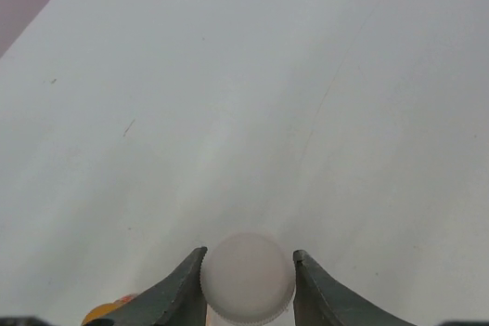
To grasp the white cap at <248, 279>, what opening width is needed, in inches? 1.2
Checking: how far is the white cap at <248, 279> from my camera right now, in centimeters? 12.0
